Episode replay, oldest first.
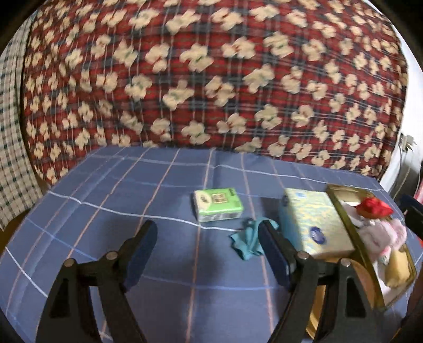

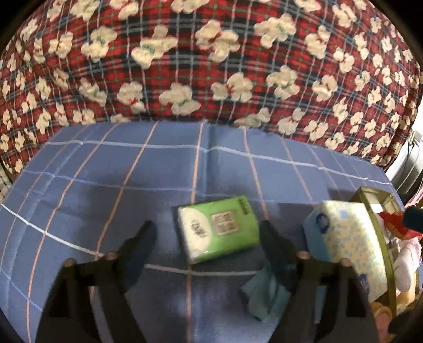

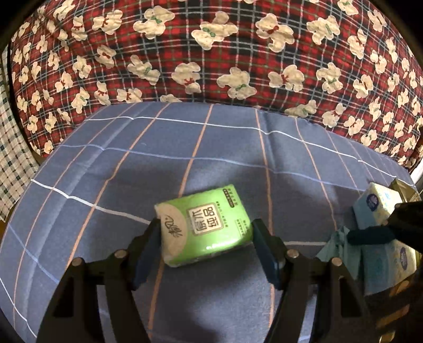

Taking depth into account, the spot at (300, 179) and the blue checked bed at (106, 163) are 25.3 cm apart.
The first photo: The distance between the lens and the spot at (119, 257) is 6.8 cm.
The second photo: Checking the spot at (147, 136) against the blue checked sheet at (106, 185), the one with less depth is the blue checked sheet at (106, 185).
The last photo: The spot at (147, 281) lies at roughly 10.1 cm from the camera.
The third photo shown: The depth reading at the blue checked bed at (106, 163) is 18.2 cm.
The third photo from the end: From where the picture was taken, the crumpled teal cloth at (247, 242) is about 19.9 cm away.
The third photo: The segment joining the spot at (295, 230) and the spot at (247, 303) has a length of 8.3 cm.
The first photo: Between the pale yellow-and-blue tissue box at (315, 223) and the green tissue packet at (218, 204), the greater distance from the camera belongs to the green tissue packet.
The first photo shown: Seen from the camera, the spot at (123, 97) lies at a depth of 35.3 cm.
